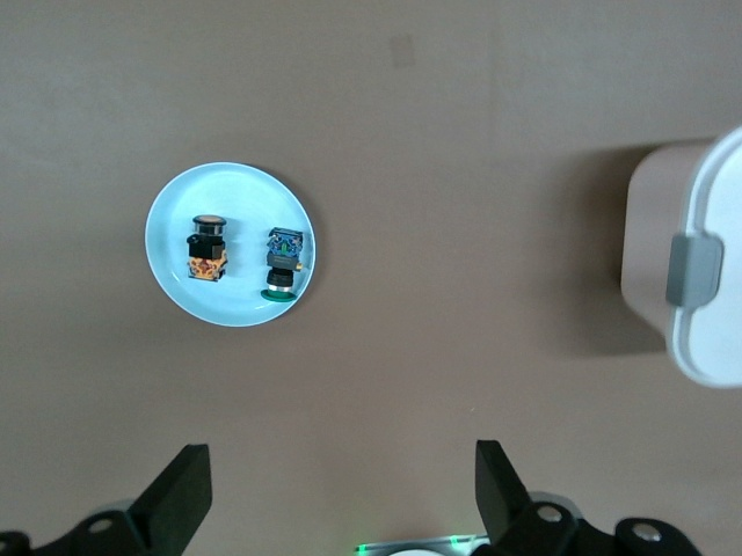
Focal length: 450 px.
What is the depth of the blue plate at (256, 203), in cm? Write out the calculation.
Physical size: about 18.5 cm
Edges: (230, 162), (230, 326)
Apparent size = 326 - 162 = 164 px
Distance from the camera = focal length * physical size / apparent size = 450 * 18.5 / 164 = 50.8 cm
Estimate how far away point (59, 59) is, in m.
0.450
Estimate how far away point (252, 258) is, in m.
0.516
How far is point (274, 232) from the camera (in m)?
0.483
